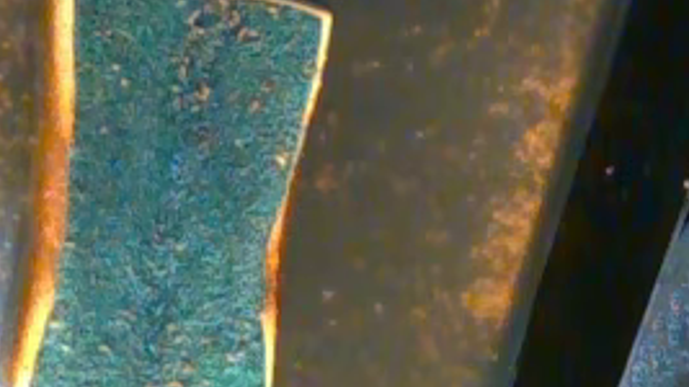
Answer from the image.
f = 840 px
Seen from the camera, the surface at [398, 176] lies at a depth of 19.6 cm.
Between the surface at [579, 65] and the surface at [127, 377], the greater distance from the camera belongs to the surface at [579, 65].
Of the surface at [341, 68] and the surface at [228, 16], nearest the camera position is the surface at [228, 16].
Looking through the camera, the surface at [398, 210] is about 19.8 cm away.
